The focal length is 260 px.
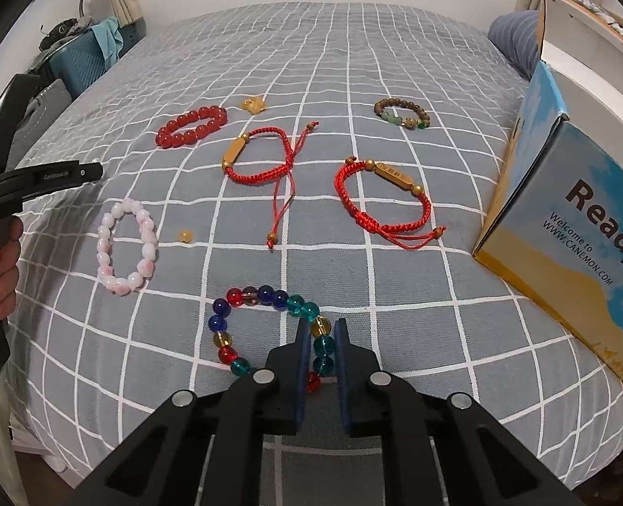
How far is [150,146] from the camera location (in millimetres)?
225

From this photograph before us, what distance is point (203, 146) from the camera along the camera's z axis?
21.4 cm

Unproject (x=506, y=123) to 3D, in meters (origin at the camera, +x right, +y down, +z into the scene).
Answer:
(0.262, -0.181, 0.250)

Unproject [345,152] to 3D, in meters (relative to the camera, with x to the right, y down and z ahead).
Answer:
(0.026, -0.078, 0.191)

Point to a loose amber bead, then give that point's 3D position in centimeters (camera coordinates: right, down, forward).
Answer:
(186, 235), at (-8.5, -1.3, 16.4)

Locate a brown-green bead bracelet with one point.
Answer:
(399,113)

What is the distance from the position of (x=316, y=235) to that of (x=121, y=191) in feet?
0.61

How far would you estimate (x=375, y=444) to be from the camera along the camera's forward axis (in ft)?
0.30

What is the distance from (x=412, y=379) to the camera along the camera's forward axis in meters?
0.11

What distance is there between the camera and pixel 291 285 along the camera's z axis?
142 mm

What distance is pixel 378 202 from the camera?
6.59 inches

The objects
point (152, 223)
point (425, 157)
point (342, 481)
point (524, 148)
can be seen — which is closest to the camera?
point (342, 481)

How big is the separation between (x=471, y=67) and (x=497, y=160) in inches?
18.09

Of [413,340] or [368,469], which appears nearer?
[368,469]

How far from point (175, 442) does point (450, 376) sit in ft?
0.40

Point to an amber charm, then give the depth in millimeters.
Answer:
(253, 105), 249 millimeters

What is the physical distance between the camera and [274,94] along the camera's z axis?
270 millimetres

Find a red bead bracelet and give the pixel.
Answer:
(192, 126)

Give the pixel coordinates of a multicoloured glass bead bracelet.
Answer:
(241, 297)

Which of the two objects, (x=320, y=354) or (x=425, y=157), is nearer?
(x=320, y=354)

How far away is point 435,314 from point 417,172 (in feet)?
0.36

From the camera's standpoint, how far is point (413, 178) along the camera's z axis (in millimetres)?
177

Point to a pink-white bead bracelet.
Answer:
[126, 245]
